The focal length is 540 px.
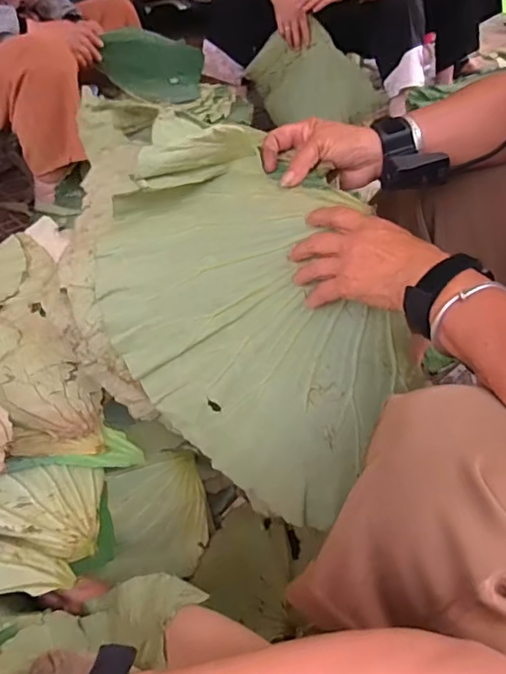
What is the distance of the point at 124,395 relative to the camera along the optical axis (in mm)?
671

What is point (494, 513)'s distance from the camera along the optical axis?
1.007ft

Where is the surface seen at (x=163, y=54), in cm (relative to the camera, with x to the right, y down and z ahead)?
(-24.8, -78.5, 148.8)

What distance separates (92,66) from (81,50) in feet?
0.159

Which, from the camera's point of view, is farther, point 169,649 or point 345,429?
point 345,429

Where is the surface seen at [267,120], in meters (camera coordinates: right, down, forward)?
(0.052, -0.794, 1.962)

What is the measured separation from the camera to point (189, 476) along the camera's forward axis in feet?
2.422

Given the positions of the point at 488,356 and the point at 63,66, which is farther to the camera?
the point at 63,66

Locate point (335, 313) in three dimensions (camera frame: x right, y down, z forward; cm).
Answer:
(8.4, -2.4, 54.2)

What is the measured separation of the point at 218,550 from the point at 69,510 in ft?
0.825

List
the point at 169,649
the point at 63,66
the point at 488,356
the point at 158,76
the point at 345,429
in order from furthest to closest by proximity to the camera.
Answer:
the point at 158,76
the point at 63,66
the point at 345,429
the point at 169,649
the point at 488,356

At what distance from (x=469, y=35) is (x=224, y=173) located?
6.885 feet

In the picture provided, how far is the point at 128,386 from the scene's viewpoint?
0.660m

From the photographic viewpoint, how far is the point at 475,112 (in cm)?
59.0

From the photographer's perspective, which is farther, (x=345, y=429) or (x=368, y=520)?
(x=345, y=429)

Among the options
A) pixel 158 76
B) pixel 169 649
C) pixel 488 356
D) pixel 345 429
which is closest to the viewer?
pixel 488 356

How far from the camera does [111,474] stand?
64.5 centimetres

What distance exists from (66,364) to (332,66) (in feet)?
4.733

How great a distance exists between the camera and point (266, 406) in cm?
57.7

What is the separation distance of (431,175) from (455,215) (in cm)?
12.4

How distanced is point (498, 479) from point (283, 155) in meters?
0.415

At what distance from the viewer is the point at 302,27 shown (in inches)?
64.83

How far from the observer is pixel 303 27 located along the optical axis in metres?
1.650
